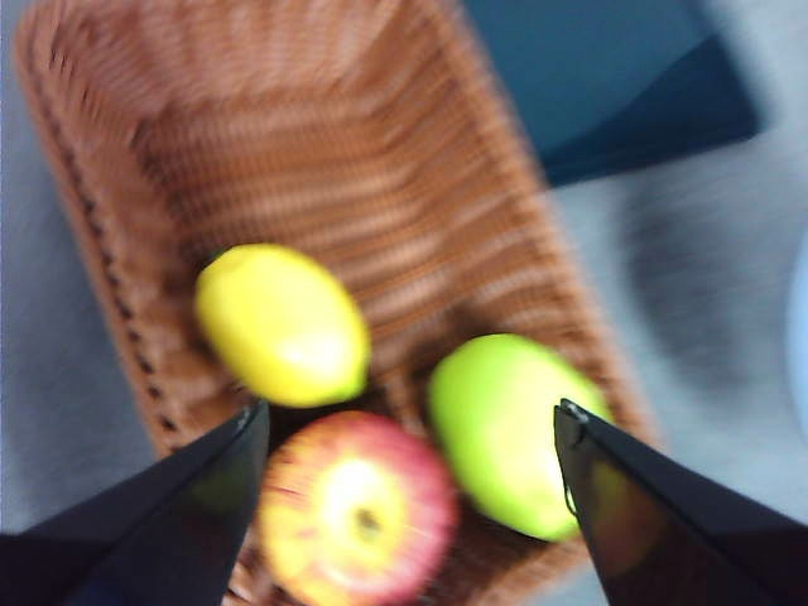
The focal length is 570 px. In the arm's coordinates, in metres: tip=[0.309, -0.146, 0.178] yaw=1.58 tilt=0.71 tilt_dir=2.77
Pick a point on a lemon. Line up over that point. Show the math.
Lemon: pixel (282, 325)
Spot straight below the gripper: (339, 457)
Gap right in the image ≈ -0.023 m
Gap up in the image ≈ 0.051 m
Image right, in the arm's axes = (cos(yaw), sin(yaw)) = (cos(1.58), sin(1.58)) = (-0.009, 1.000)
Image up, in the arm's axes = (-sin(yaw), cos(yaw)) = (-1.000, -0.009)
Move = gap right * image right + gap up * image up = -0.023 * (-0.009, 1.000) + 0.051 * (-1.000, -0.009) = (-0.051, -0.023) m
Target = tip + move = (0.309, -0.146) + (-0.051, -0.023) = (0.258, -0.169) m
Distance to move = sqrt((-0.051)^2 + (-0.023)^2) = 0.056 m
Lined up before the move (within 0.02 m)? 0.056 >= 0.02, so no
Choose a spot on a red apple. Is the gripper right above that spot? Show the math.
Red apple: pixel (357, 506)
Spot straight below the gripper: (339, 457)
Gap right in the image ≈ 0.008 m
Gap up in the image ≈ -0.017 m
Image right, in the arm's axes = (cos(yaw), sin(yaw)) = (cos(1.58), sin(1.58)) = (-0.009, 1.000)
Image up, in the arm's axes = (-sin(yaw), cos(yaw)) = (-1.000, -0.009)
Move = gap right * image right + gap up * image up = 0.008 * (-0.009, 1.000) + (-0.017) * (-1.000, -0.009) = (0.017, 0.008) m
Target = tip + move = (0.309, -0.146) + (0.017, 0.008) = (0.326, -0.138) m
Distance to move = sqrt(0.017^2 + 0.008^2) = 0.019 m
Lined up (within 0.02 m)? 0.019 < 0.02, so yes
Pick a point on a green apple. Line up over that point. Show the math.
Green apple: pixel (504, 428)
Spot straight below the gripper: (339, 457)
Gap right in the image ≈ 0.066 m
Gap up in the image ≈ 0.011 m
Image right, in the arm's axes = (cos(yaw), sin(yaw)) = (cos(1.58), sin(1.58)) = (-0.009, 1.000)
Image up, in the arm's axes = (-sin(yaw), cos(yaw)) = (-1.000, -0.009)
Move = gap right * image right + gap up * image up = 0.066 * (-0.009, 1.000) + 0.011 * (-1.000, -0.009) = (-0.012, 0.066) m
Target = tip + move = (0.309, -0.146) + (-0.012, 0.066) = (0.297, -0.080) m
Distance to move = sqrt((-0.012)^2 + 0.066^2) = 0.067 m
Lined up before the move (within 0.02 m)? 0.067 >= 0.02, so no
